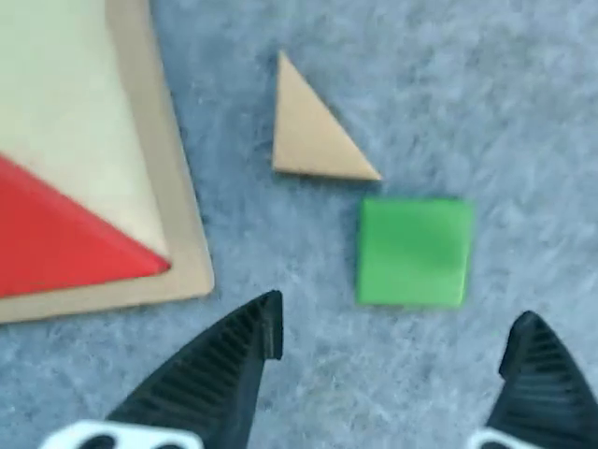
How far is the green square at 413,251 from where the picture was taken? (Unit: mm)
134 mm

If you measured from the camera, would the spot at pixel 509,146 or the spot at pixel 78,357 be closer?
the spot at pixel 509,146

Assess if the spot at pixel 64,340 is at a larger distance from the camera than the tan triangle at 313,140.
yes

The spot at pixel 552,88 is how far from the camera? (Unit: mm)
129 mm

